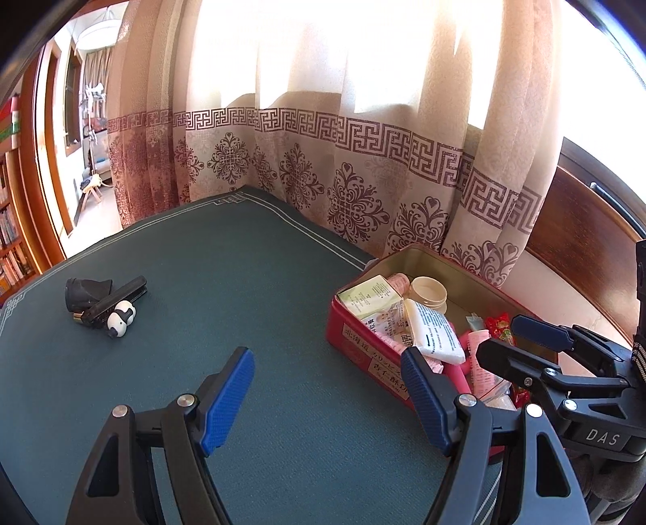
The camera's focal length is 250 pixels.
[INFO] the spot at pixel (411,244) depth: 32.1 cm
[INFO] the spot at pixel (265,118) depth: 38.3 cm
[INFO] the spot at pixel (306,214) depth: 48.7 cm
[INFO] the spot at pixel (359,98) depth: 26.2 cm
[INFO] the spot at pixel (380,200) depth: 35.6 cm
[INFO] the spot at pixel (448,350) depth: 18.7 cm
